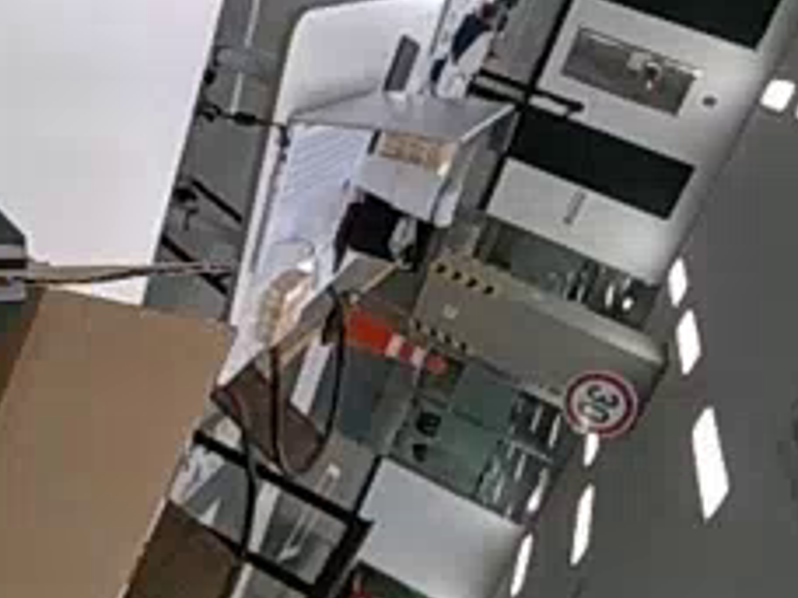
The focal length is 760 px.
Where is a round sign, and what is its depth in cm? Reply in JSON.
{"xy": [600, 400], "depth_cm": 482.9}
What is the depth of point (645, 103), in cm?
967.1
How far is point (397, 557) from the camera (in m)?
10.325
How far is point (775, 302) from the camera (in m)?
5.432
